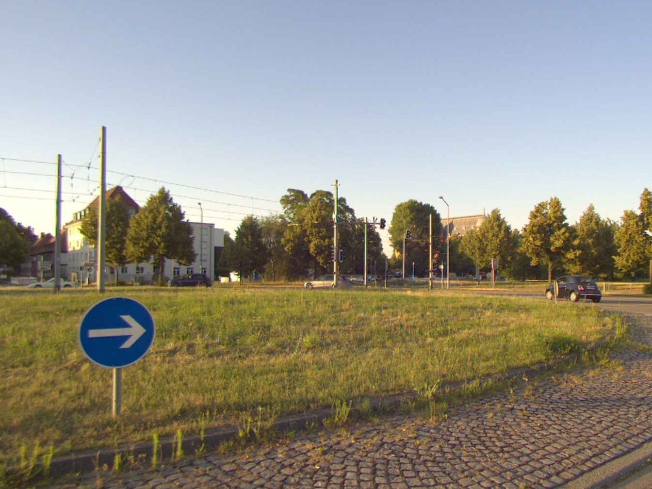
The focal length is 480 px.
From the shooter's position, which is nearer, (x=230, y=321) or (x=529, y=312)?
(x=230, y=321)

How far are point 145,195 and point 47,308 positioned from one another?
54.6m

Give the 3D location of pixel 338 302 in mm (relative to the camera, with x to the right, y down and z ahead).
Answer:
(417, 1722, 14641)

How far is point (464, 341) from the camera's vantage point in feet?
25.5

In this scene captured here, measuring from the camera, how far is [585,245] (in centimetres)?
4684

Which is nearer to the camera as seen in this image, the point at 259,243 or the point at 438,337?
the point at 438,337

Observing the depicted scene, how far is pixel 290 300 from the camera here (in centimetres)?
1532

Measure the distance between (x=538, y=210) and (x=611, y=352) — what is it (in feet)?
150

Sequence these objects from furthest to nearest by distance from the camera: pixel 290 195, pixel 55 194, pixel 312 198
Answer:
pixel 290 195 → pixel 312 198 → pixel 55 194

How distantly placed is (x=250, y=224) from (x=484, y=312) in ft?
207

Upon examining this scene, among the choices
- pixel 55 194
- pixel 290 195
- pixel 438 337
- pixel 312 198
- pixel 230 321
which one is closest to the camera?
pixel 438 337

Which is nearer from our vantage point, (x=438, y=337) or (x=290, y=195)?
(x=438, y=337)

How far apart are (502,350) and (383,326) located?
3051 millimetres

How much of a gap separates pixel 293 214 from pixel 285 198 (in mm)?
4857

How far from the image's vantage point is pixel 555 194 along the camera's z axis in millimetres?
49022

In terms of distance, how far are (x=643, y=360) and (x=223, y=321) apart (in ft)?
23.6

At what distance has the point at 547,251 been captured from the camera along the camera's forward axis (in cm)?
4849

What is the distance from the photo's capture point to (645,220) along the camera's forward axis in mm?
38169

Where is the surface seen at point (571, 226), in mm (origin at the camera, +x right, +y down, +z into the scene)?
(25647, -1800, 47926)

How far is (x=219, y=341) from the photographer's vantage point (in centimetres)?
749

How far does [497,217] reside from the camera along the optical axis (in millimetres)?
62202

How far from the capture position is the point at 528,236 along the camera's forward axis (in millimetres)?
46882

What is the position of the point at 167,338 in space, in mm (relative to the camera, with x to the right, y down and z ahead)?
(-2296, 1330, 7165)
